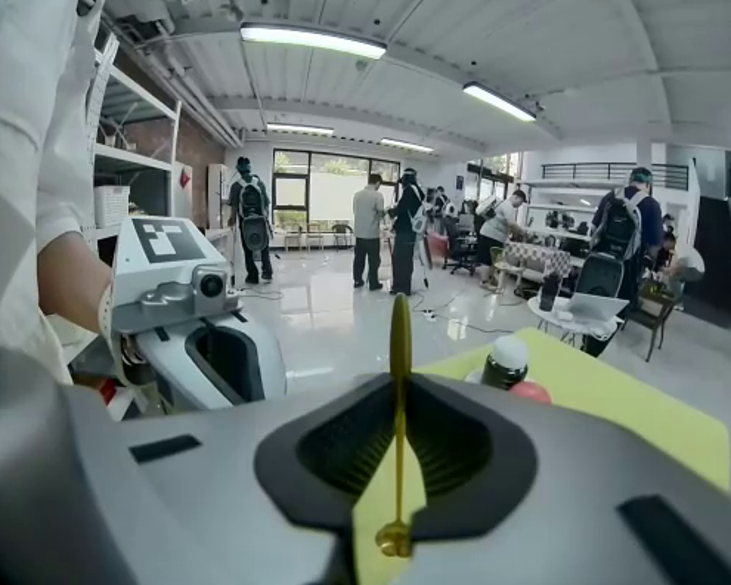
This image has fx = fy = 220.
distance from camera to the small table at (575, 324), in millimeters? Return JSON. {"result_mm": 734}
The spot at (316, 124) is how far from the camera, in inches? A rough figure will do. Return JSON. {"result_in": 133}
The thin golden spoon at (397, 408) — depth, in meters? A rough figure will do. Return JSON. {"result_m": 0.11}
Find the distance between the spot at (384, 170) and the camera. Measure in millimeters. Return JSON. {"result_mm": 4463}
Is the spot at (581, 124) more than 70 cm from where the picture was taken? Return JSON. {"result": true}
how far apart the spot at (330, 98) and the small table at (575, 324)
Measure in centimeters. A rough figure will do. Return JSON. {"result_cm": 378}
